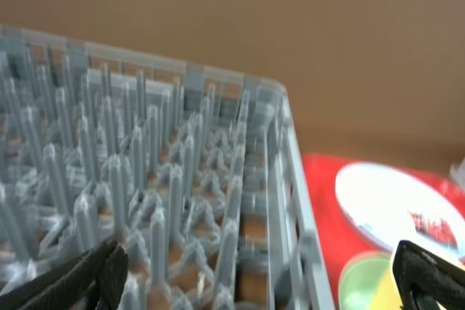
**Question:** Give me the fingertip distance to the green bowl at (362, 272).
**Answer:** 21.6 cm

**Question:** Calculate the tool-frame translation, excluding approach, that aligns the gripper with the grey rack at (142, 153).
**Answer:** 12.4 cm to the left and 5.5 cm down

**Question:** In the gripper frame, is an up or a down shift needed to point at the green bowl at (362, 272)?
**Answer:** down

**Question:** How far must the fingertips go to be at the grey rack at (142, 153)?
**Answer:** 23.6 cm

